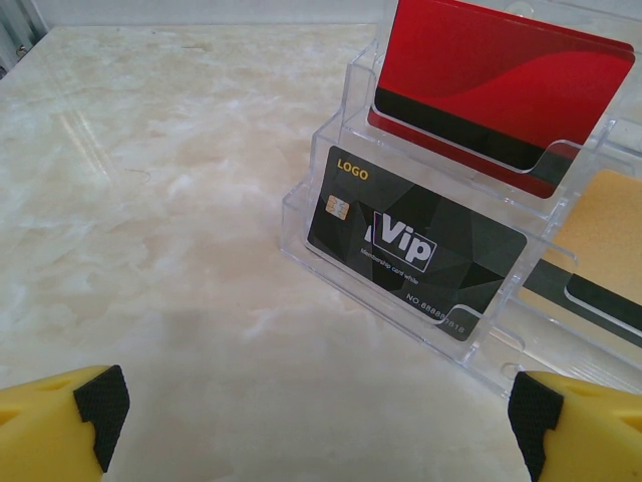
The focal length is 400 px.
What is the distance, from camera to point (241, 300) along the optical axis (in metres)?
0.182

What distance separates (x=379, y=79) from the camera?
0.570 ft

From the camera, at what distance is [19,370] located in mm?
162

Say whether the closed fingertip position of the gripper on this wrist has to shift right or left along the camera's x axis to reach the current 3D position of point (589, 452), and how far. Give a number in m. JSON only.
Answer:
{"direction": "right", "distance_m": 0.047}

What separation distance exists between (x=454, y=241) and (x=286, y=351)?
8.1cm

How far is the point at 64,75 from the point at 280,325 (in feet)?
0.952

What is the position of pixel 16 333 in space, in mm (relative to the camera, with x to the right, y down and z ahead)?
(-132, 40, 173)

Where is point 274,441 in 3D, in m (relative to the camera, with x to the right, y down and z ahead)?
(-0.015, 0.072, 0.144)

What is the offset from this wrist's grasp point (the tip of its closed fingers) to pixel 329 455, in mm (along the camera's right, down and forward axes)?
(5, 41, 47)

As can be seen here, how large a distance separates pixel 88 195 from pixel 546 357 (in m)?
0.248

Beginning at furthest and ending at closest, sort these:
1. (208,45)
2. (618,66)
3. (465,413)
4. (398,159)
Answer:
(208,45), (398,159), (465,413), (618,66)

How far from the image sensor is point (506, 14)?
0.139m

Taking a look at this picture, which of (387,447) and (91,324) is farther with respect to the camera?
(91,324)

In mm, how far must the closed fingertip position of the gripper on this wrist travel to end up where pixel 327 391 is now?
66

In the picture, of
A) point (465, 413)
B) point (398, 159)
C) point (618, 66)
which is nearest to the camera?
point (618, 66)

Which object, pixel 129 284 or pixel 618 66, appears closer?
pixel 618 66

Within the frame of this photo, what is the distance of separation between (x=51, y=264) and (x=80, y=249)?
0.049ft

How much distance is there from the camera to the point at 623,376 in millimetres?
157

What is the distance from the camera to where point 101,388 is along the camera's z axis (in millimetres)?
85

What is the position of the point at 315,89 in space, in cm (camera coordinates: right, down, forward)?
(0.1, -11.5, 29.3)

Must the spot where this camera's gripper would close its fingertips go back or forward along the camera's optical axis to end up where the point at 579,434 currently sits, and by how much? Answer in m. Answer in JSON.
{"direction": "back", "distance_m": 0.023}

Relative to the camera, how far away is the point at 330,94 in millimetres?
289

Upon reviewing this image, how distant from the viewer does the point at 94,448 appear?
8.3cm

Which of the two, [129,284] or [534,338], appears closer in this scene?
[534,338]

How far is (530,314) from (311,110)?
188 mm

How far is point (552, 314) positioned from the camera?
0.150 metres

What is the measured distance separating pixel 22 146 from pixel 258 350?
0.222 m
